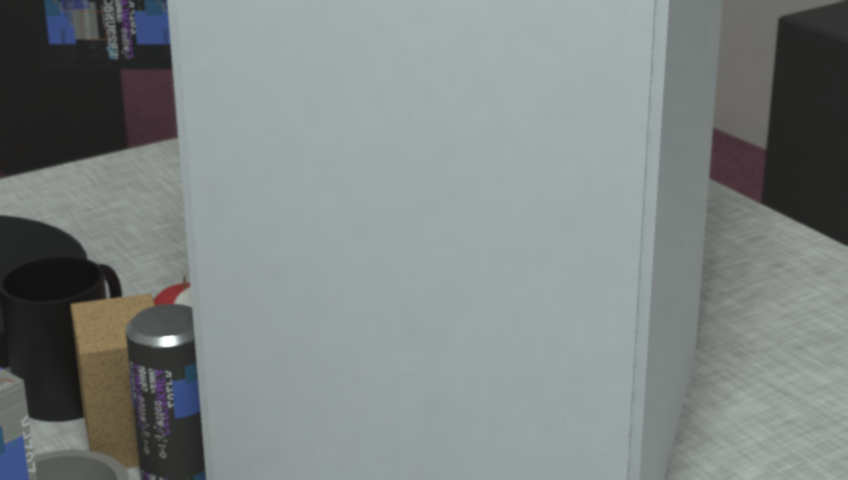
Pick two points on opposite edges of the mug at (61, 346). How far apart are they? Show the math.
True size ≈ 12.3 cm
Edge pixels: (61, 256), (61, 421)
Size in pixels = 421 - 256 = 165 px
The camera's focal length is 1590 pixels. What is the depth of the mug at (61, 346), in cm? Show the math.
Distance from the camera = focal length × true size / size in pixels = 1590 × 12.3 / 165 = 118.5 cm
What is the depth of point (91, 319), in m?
1.103
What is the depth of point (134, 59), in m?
1.523
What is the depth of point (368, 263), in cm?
91.9
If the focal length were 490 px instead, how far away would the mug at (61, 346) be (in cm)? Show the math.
Distance from the camera = focal length × true size / size in pixels = 490 × 12.3 / 165 = 36.5 cm
